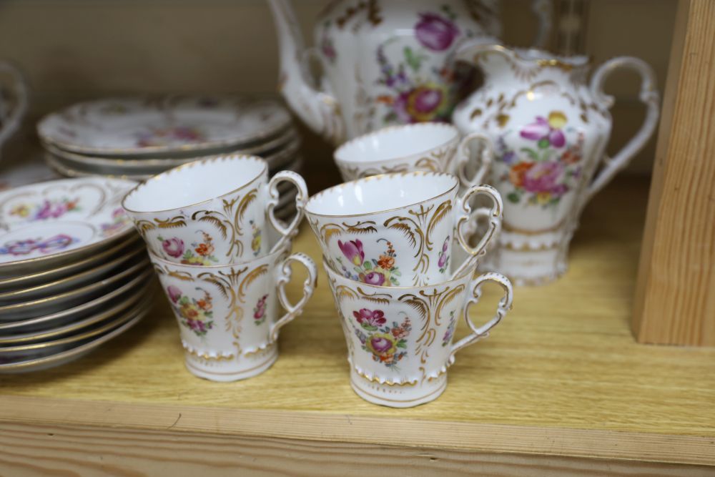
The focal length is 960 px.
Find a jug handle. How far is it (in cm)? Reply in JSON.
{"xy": [608, 102], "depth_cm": 55.4}
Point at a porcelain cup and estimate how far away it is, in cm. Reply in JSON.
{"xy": [398, 227], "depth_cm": 43.2}
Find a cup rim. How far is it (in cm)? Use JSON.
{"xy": [377, 178], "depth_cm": 48.1}
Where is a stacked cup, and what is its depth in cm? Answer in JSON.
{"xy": [404, 278], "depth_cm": 44.7}
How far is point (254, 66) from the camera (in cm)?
74.0
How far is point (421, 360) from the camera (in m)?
0.46
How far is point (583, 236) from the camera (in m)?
0.62
